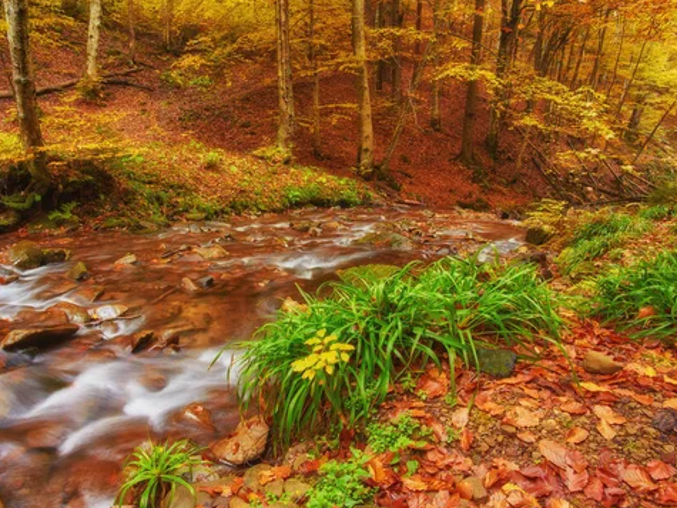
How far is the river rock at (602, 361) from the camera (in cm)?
285.4
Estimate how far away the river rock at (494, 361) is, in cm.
293.6
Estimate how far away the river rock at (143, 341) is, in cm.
499.4
